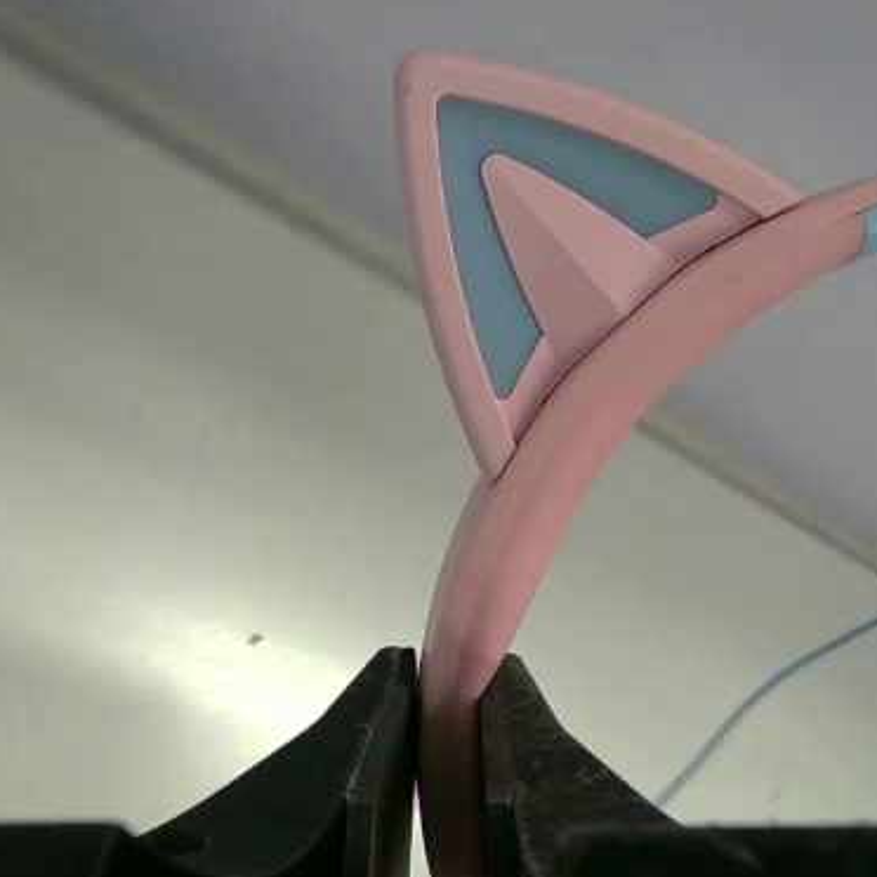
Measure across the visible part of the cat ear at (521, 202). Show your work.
Real size: about 4.1 cm
Opposite edges: (402, 72), (626, 318)
Size in pixels = sqrt((626 - 402)^2 + (318 - 72)^2) = 333 px
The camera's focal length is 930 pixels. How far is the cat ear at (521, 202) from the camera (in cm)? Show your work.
Depth = focal length * real size / size in pixels = 930 * 4.1 / 333 = 11.5 cm
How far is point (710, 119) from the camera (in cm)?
39.2
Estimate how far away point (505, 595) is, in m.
0.124
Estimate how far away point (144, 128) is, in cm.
45.5
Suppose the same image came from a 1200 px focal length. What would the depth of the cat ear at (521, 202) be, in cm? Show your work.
Depth = focal length * real size / size in pixels = 1200 * 4.1 / 333 = 14.8 cm
